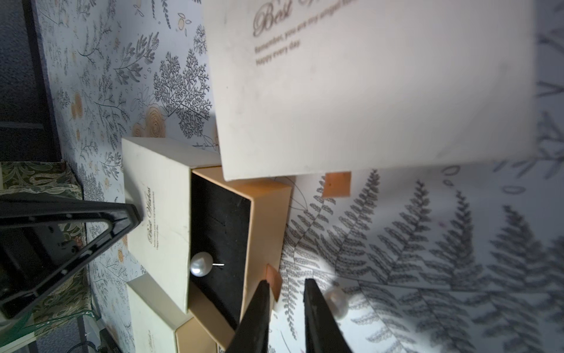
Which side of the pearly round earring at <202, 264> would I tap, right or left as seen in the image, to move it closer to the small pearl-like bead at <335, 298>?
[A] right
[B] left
B
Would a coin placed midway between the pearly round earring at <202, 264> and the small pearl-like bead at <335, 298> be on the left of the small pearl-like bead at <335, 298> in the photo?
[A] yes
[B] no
A
